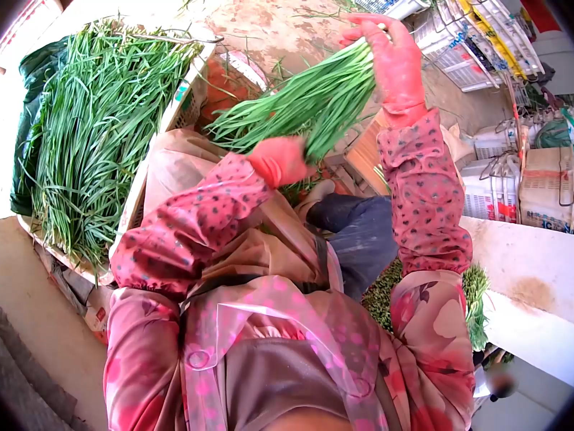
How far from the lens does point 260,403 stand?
13.4 cm

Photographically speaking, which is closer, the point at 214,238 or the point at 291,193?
the point at 214,238

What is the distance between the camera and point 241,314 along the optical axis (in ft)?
0.66

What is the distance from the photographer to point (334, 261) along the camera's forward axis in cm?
46.7

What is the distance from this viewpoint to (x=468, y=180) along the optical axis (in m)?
1.11

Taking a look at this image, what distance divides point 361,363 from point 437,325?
9.7 centimetres

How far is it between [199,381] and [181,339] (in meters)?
0.06

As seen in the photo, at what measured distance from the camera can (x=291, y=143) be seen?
34.1cm

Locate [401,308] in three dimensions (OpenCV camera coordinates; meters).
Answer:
(0.165, 0.132, 0.265)

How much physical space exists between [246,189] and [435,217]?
238 millimetres

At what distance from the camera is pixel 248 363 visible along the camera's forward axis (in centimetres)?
17.3

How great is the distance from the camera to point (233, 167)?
0.27 metres

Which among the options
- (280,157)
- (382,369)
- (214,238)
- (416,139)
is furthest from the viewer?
(280,157)

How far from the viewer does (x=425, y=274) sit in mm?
243

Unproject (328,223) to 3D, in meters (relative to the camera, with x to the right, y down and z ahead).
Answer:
(0.130, 0.026, 0.684)

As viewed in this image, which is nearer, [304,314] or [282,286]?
[304,314]

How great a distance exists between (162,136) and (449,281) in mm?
516

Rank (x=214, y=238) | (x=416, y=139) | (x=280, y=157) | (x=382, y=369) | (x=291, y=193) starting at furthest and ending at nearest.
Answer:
(x=291, y=193) > (x=280, y=157) > (x=214, y=238) > (x=416, y=139) > (x=382, y=369)

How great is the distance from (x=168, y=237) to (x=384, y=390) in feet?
0.92

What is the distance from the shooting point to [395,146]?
22.5cm

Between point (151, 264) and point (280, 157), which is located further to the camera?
point (280, 157)

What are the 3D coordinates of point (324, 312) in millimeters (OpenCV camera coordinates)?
(46, 117, 246)

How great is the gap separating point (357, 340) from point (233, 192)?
9.06 inches
